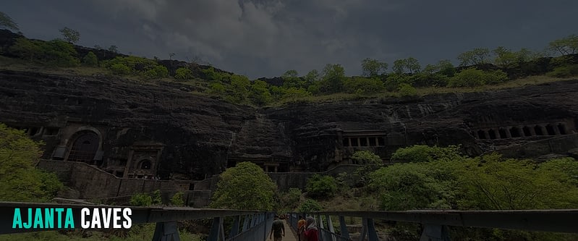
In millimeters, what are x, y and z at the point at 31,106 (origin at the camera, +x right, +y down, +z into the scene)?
(-33954, -1908, 33688)

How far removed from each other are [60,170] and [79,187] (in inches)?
110

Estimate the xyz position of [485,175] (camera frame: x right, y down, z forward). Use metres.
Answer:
(11.70, 3.28, 15.25)

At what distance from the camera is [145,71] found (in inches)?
2462

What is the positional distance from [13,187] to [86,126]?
21.2 m

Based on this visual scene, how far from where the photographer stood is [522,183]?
47.1 ft

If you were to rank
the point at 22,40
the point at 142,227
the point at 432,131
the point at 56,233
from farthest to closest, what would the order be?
the point at 22,40, the point at 432,131, the point at 142,227, the point at 56,233

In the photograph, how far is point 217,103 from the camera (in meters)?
40.8

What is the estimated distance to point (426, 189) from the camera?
55.5 feet

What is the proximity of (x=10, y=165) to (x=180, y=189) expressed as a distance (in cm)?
1320

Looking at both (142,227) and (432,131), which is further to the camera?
(432,131)

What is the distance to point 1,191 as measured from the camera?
51.1 feet

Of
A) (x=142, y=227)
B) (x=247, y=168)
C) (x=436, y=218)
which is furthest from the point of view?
(x=247, y=168)

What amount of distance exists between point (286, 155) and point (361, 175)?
35.3ft

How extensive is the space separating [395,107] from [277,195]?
75.0ft

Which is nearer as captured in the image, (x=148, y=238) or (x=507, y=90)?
(x=148, y=238)

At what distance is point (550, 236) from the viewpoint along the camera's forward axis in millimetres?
12070

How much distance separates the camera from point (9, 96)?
33500mm

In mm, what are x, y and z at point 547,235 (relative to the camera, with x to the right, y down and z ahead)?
(12366, 5507, 12234)

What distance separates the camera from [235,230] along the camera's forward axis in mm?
5301

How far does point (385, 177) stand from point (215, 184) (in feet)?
56.4

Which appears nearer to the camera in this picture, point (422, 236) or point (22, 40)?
point (422, 236)

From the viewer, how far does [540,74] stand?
46938mm
